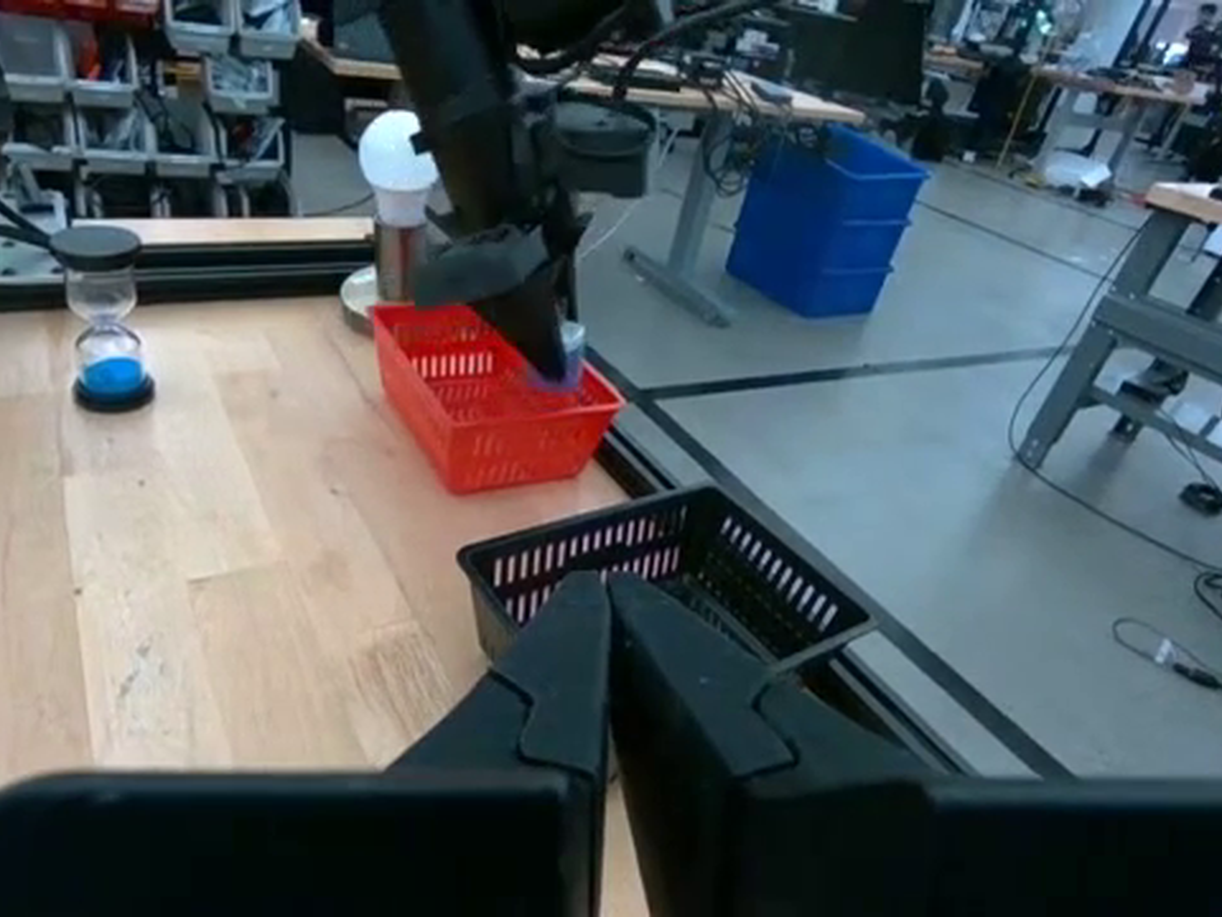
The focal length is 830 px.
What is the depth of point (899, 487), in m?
2.169
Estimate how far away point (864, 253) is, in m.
3.022
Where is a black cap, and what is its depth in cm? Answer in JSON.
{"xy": [90, 245], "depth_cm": 45.2}
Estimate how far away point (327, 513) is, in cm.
44.2
